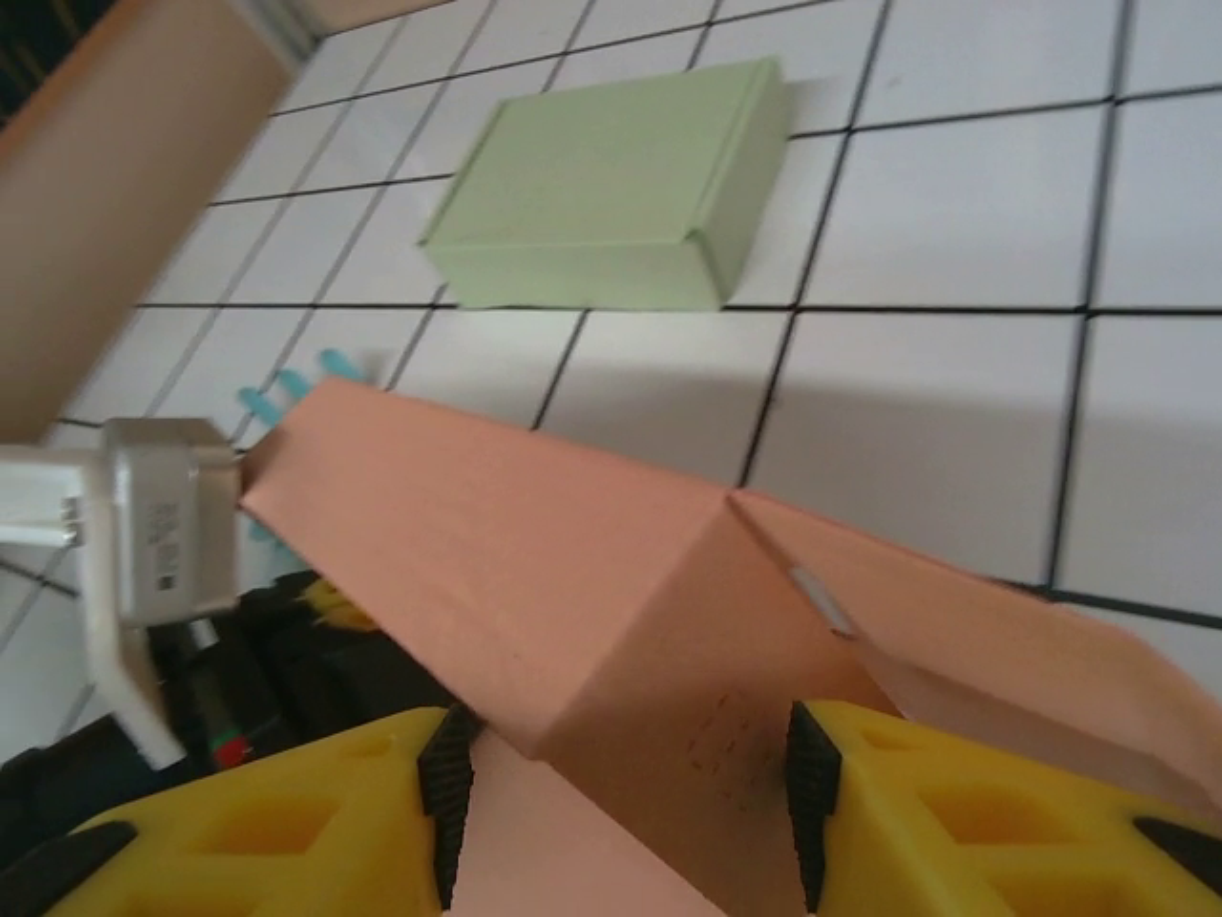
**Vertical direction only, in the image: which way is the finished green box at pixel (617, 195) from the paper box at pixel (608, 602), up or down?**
up

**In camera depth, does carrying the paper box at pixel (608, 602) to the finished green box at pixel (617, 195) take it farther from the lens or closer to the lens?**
farther

